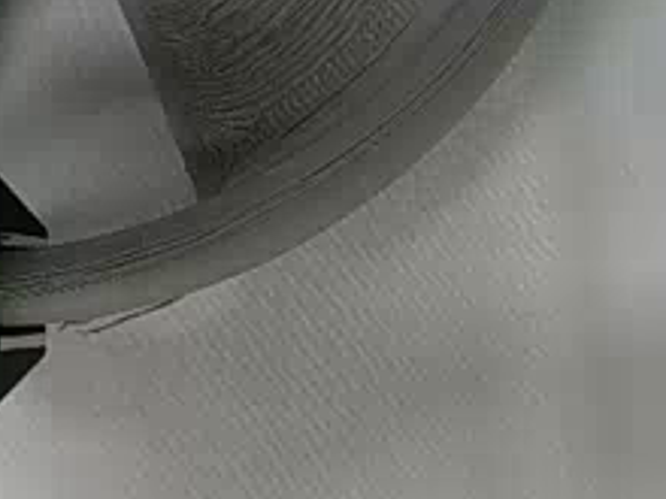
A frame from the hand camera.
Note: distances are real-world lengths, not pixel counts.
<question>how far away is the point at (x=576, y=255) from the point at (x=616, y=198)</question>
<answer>19 mm</answer>
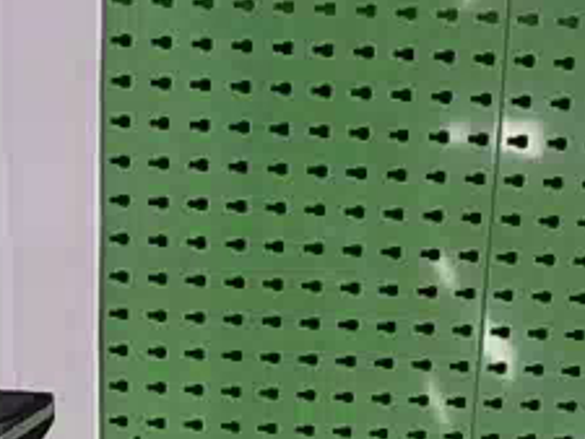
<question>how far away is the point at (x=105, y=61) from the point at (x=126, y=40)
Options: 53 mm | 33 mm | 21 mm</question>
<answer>33 mm</answer>
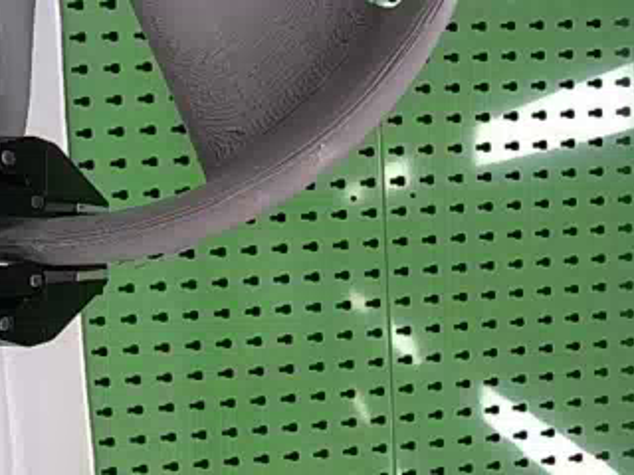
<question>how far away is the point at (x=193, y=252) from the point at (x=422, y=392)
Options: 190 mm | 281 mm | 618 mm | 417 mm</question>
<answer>417 mm</answer>
